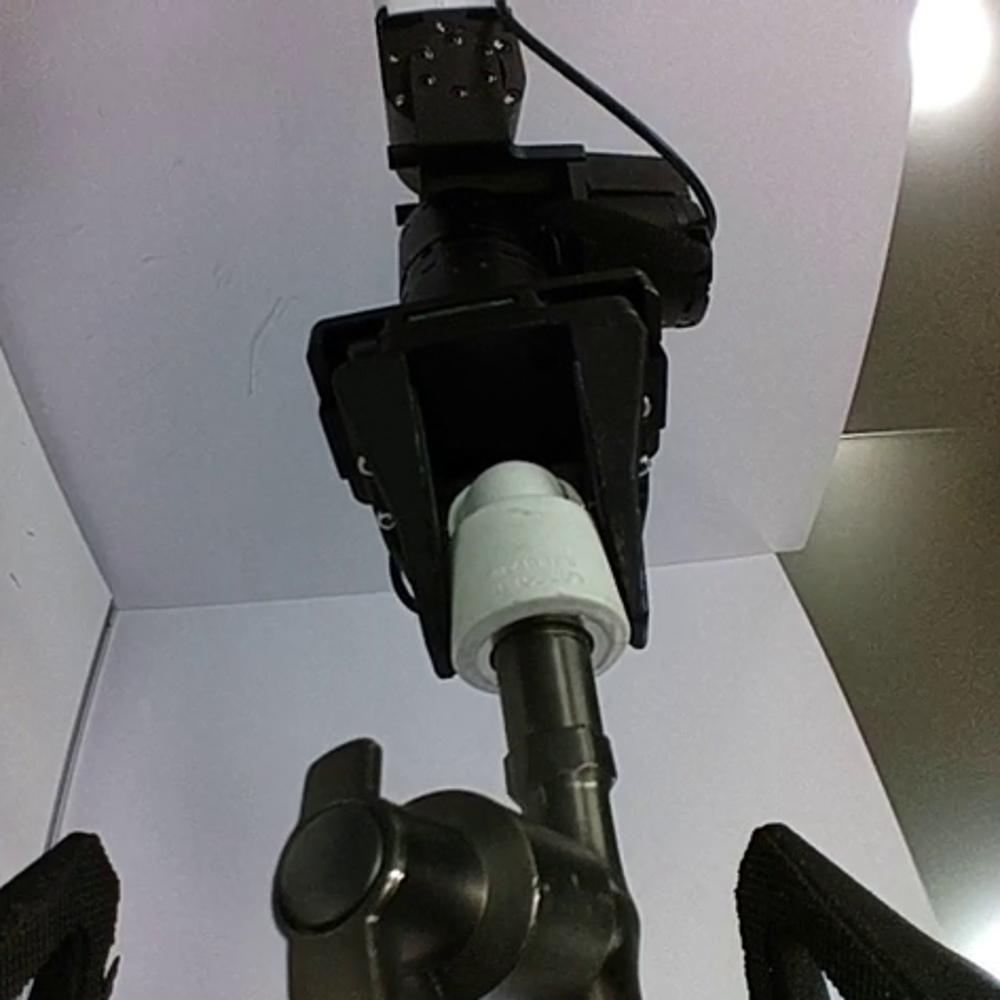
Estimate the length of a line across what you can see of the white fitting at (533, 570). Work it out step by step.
Real size ≈ 3.2 cm
Endpoints: (453, 584), (605, 559)
Size in the image = √((605 - 453)² + (584 - 559)²) = 154 px
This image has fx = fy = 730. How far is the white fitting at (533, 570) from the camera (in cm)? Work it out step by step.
Distance from the camera = focal length × real size / size in the image = 730 × 3.2 / 154 = 15.2 cm
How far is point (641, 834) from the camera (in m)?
0.68
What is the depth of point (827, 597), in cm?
91.3
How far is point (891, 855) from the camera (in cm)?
60.9
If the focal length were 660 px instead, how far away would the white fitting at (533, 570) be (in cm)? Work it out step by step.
Distance from the camera = focal length × real size / size in the image = 660 × 3.2 / 154 = 13.7 cm
